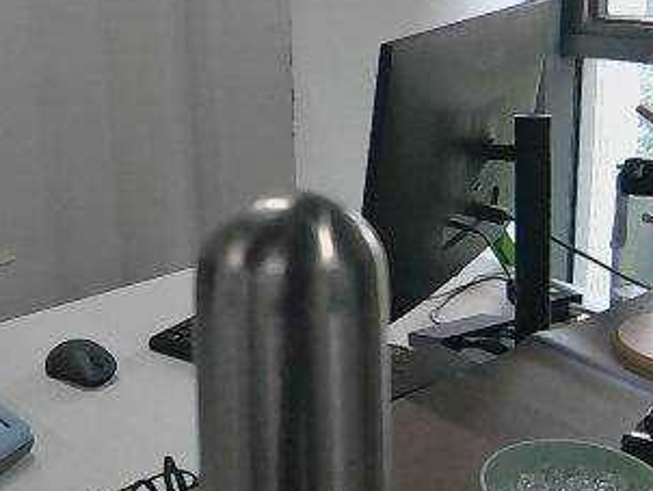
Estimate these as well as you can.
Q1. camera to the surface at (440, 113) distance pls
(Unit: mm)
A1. ~1106 mm

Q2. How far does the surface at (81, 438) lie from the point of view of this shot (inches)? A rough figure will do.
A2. ~46 in

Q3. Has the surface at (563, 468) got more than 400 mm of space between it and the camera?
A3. yes

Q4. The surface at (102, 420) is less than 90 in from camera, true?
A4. yes

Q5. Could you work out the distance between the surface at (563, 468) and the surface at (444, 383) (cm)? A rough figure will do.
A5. ~25 cm

